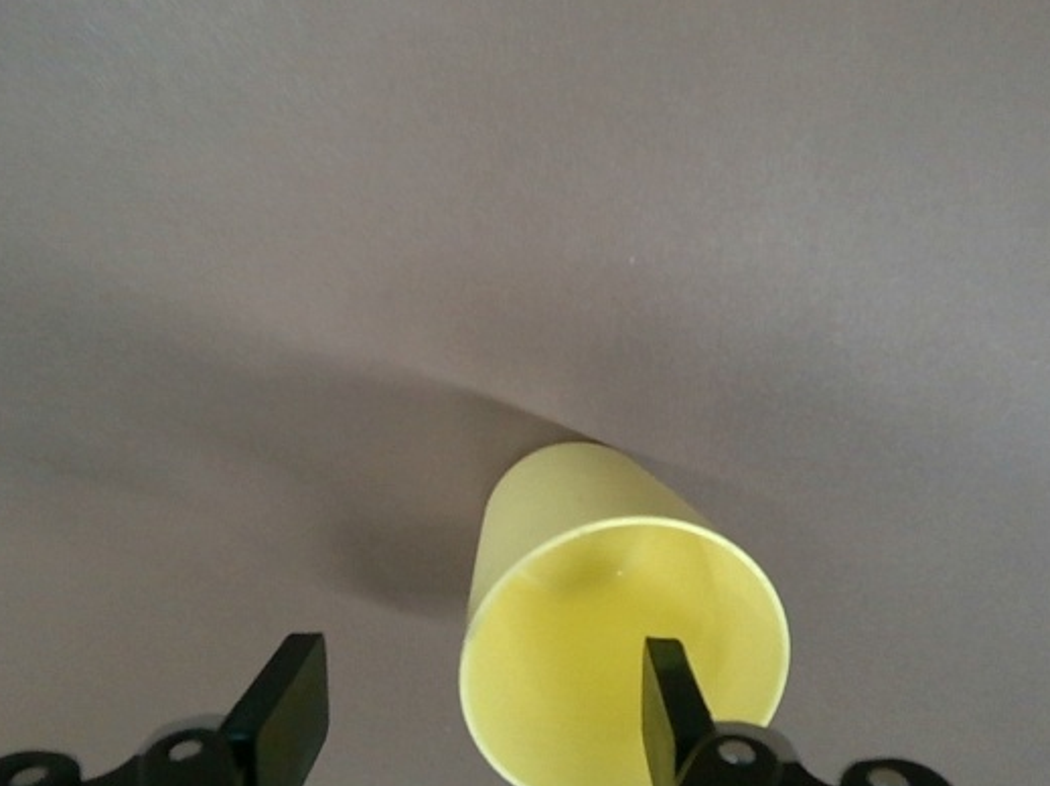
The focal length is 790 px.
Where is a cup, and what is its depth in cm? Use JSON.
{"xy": [594, 560], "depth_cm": 25.2}
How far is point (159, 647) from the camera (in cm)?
25.1
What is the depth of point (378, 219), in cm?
22.1
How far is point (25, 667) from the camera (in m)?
0.248
